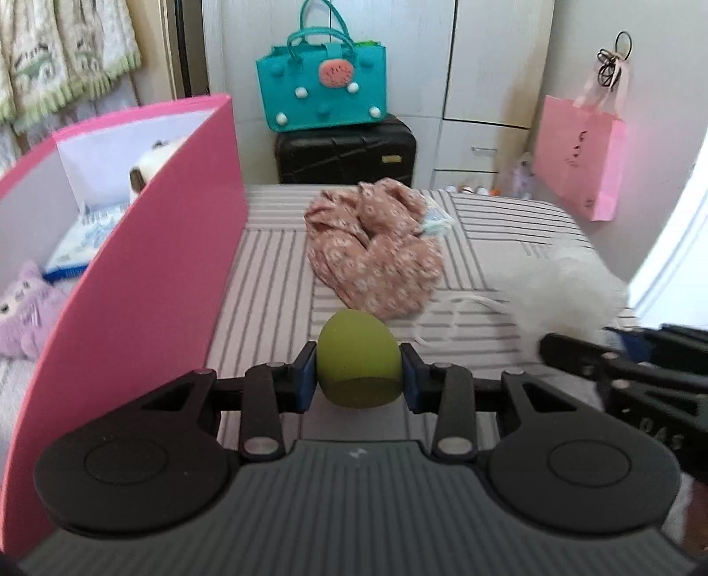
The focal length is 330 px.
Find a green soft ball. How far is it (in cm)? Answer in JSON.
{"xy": [359, 371], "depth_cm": 12.5}
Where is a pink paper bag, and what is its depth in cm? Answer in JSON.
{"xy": [581, 141], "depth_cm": 64.5}
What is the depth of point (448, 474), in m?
0.049
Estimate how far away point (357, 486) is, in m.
0.047
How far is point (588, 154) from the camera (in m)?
0.618
